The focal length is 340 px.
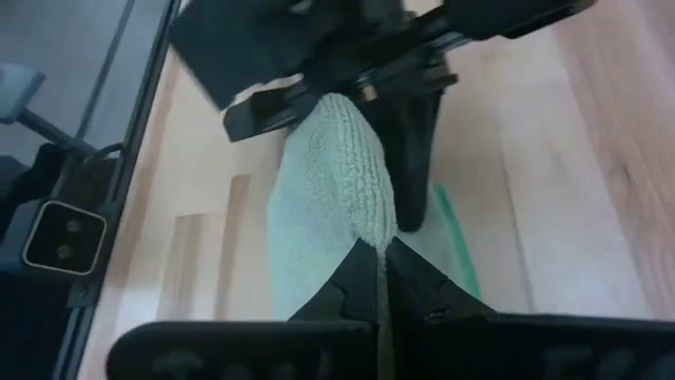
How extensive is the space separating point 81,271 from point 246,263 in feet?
0.384

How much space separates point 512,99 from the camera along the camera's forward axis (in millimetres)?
202

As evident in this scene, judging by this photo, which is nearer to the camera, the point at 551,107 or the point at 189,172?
the point at 551,107

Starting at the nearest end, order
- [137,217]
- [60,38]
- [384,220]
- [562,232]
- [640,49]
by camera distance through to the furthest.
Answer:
[384,220] → [562,232] → [640,49] → [137,217] → [60,38]

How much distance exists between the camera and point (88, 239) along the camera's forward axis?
0.235 metres

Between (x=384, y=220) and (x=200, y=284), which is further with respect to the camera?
(x=200, y=284)

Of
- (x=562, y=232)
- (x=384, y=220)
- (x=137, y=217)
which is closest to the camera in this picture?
(x=384, y=220)

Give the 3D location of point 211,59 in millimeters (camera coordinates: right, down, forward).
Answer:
(-47, -49, 126)

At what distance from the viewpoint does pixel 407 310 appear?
2.74 inches

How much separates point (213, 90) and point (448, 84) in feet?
0.362

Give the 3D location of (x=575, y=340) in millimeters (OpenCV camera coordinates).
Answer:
(24, 15, 35)

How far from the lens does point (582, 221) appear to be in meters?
0.165

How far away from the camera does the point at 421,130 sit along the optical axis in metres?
0.171

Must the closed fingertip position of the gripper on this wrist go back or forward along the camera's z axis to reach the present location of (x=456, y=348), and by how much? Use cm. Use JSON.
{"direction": "back", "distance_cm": 6.0}

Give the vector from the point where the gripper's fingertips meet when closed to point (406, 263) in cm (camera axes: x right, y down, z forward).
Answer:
(0.6, -0.1, -2.5)

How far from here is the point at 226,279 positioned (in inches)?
8.39

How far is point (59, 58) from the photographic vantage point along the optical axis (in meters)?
0.396

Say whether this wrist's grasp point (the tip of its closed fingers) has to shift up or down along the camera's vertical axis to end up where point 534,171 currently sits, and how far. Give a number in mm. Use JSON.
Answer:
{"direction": "up", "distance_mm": 29}

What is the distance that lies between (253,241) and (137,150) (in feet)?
0.501

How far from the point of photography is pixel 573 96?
0.627 feet

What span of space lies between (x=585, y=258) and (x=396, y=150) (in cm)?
10.2

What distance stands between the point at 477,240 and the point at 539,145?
6.4 centimetres

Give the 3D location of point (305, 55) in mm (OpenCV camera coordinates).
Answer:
(-11, -46, 116)

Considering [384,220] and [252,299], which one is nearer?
[384,220]

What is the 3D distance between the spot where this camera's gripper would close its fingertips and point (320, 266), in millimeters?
24

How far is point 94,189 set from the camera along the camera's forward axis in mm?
257

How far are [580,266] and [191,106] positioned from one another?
0.293m
